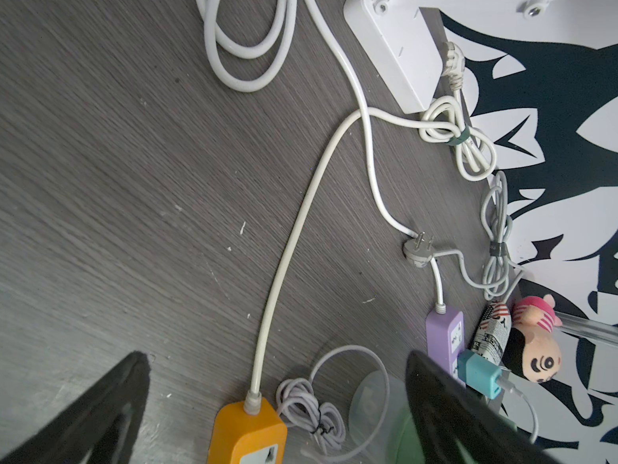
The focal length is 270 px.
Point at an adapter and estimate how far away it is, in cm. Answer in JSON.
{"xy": [249, 438], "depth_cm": 18.6}
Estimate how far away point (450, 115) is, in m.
0.337
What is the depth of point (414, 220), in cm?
34.5
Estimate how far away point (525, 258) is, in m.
0.653
